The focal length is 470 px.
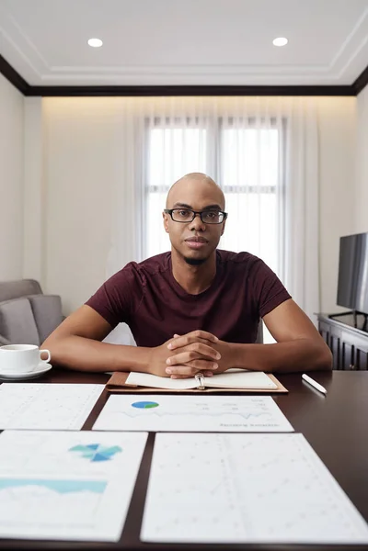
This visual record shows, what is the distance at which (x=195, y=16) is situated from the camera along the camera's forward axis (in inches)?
129

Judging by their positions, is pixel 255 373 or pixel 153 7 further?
pixel 153 7

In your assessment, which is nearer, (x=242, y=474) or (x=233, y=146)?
(x=242, y=474)

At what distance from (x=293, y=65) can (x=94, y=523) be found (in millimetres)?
4250

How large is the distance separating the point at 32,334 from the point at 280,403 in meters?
2.85

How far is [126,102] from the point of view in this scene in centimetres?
455

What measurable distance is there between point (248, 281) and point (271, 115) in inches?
130

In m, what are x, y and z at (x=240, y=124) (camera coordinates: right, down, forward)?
(0.54, -1.45, 4.55)

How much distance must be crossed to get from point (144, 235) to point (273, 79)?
1837 mm

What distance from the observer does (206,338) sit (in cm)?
120

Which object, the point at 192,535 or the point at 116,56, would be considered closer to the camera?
the point at 192,535

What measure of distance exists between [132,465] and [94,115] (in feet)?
14.6

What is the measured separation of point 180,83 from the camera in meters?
4.33

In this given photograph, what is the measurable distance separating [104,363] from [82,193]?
11.9 feet

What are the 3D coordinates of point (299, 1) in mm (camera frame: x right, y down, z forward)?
(747, -1776, 3066)

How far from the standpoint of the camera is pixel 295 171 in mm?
4531

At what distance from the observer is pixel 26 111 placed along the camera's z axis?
4.53 m

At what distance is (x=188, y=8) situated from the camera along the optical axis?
317 centimetres

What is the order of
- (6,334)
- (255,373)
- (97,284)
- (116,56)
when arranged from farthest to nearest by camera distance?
(97,284)
(116,56)
(6,334)
(255,373)

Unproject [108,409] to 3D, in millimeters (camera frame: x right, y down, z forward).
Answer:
(-141, 248, 880)

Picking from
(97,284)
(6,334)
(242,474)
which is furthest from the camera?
(97,284)

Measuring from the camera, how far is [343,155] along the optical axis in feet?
15.0

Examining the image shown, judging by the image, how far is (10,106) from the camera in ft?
13.7
